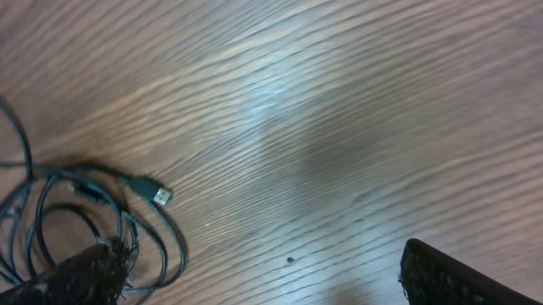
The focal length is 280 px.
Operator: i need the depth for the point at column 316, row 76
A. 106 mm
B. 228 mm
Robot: B. 228 mm
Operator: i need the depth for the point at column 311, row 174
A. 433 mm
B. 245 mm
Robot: B. 245 mm
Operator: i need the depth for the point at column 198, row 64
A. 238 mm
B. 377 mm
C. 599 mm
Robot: A. 238 mm
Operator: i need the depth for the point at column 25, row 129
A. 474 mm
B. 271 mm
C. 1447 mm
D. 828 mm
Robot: B. 271 mm
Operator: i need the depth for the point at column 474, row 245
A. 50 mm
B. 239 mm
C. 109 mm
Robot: B. 239 mm
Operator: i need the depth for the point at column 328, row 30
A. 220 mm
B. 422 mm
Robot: A. 220 mm
